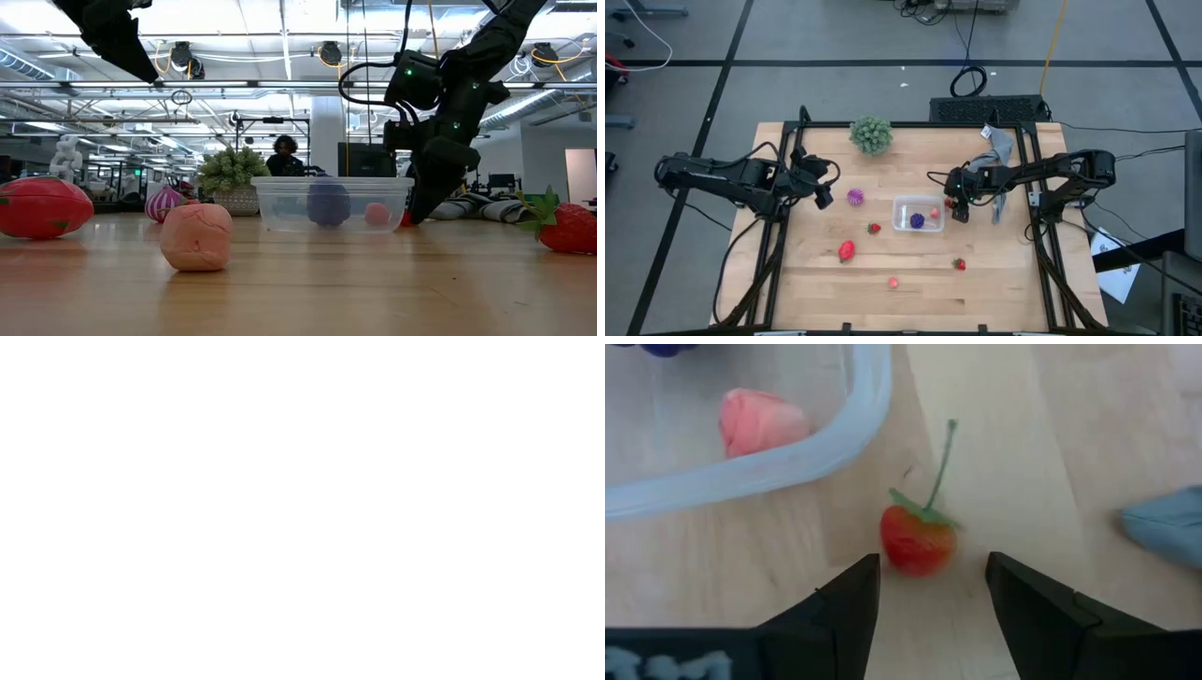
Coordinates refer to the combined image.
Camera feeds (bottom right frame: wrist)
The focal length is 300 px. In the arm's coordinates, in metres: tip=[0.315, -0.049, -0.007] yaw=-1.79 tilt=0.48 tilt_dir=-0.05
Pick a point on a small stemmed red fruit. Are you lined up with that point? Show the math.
Small stemmed red fruit: pixel (917, 538)
Spot straight below the gripper: (934, 564)
Error right in the image ~ -0.005 m
Error up in the image ~ 0.009 m
Image right, in the arm's axes = (cos(yaw), sin(yaw)) = (cos(-1.79), sin(-1.79)) = (-0.217, -0.976)
Image up, in the arm's axes = (-sin(yaw), cos(yaw)) = (0.976, -0.217)
Move = error right * image right + error up * image up = -0.005 * (-0.217, -0.976) + 0.009 * (0.976, -0.217) = (0.010, 0.003) m
Goal = tip + move = (0.315, -0.049) + (0.010, 0.003) = (0.325, -0.046) m
Length of the move = sqrt(0.010**2 + 0.003**2) = 0.010 m
Lined up (within 0.02 m)? 0.010 < 0.02, so yes
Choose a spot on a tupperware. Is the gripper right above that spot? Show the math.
Tupperware: pixel (871, 409)
Spot straight below the gripper: (934, 564)
Error right in the image ~ -0.023 m
Error up in the image ~ 0.057 m
Image right, in the arm's axes = (cos(yaw), sin(yaw)) = (cos(-1.79), sin(-1.79)) = (-0.217, -0.976)
Image up, in the arm's axes = (-sin(yaw), cos(yaw)) = (0.976, -0.217)
Move = error right * image right + error up * image up = -0.023 * (-0.217, -0.976) + 0.057 * (0.976, -0.217) = (0.061, 0.010) m
Goal = tip + move = (0.315, -0.049) + (0.061, 0.010) = (0.376, -0.039) m
Length of the move = sqrt(0.061**2 + 0.010**2) = 0.062 m
Lined up (within 0.02 m)? 0.062 >= 0.02, so no
